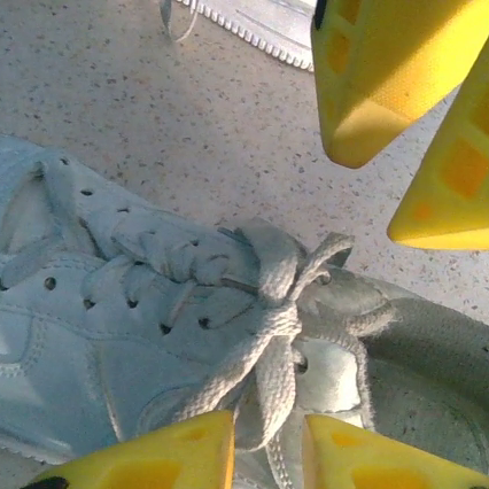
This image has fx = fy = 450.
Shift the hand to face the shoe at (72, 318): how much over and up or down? 5.6 centimetres left, 0.4 centimetres up
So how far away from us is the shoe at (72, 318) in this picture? About 12.6 centimetres
